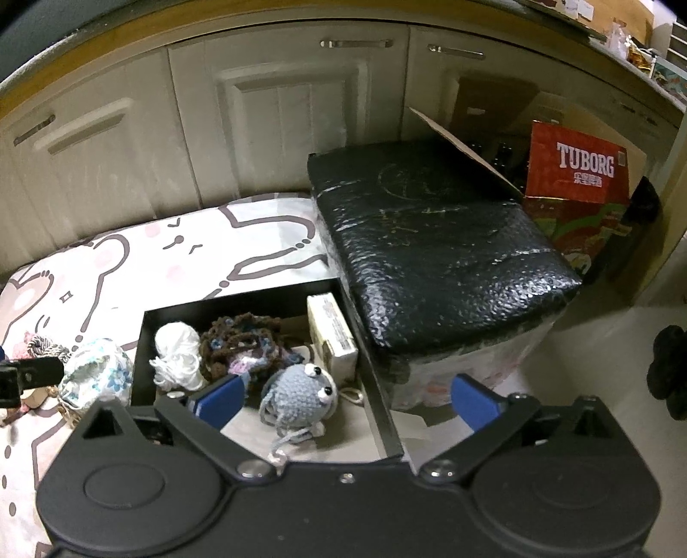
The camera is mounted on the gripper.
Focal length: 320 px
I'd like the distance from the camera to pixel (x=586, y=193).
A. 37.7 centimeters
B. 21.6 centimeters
A
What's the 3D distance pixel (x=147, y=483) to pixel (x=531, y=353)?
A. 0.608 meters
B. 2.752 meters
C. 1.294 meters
A
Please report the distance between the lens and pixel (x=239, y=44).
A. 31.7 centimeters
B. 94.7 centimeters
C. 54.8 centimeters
A
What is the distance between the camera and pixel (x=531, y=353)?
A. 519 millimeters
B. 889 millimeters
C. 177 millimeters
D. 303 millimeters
A
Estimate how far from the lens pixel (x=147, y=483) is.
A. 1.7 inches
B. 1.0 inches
A
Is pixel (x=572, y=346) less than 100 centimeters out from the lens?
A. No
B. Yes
B
